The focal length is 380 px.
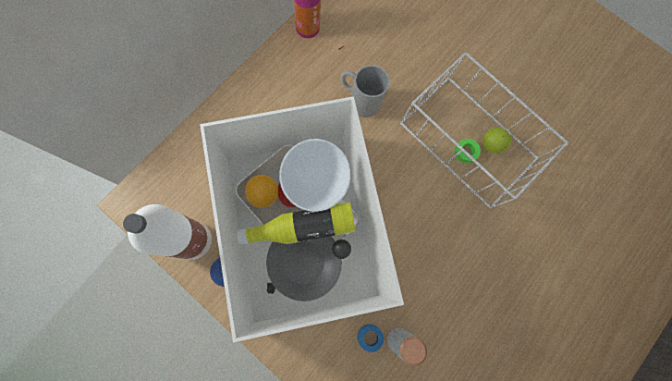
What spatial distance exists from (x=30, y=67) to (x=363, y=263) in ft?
2.798

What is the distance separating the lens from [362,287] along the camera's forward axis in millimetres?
888

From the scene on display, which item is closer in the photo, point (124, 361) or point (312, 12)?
point (312, 12)

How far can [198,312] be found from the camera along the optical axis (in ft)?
5.524

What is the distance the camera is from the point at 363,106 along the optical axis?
3.034 feet

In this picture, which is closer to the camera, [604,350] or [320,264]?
[320,264]

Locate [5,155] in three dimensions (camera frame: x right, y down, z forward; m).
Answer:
(-1.579, -0.165, 1.777)

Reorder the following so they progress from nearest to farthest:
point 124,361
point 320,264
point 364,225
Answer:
point 320,264
point 364,225
point 124,361

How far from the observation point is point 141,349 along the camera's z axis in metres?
1.636

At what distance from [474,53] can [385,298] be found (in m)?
0.691

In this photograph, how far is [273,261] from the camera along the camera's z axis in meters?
0.780

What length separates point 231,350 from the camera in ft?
5.441

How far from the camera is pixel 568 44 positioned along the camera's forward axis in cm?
106.4

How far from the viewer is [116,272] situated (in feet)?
5.567

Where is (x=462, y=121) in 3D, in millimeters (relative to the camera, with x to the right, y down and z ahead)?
(323, -176, 996)

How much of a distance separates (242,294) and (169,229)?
0.220 metres

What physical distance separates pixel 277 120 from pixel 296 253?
0.278 metres

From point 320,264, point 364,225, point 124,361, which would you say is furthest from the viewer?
point 124,361

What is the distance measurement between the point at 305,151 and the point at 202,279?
38.9 cm

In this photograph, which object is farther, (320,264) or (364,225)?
(364,225)

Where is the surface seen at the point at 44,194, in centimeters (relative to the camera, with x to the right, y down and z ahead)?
(-136.4, 2.0, 175.0)

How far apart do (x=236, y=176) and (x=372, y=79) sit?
0.407 m

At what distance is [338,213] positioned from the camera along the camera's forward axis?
2.420 ft
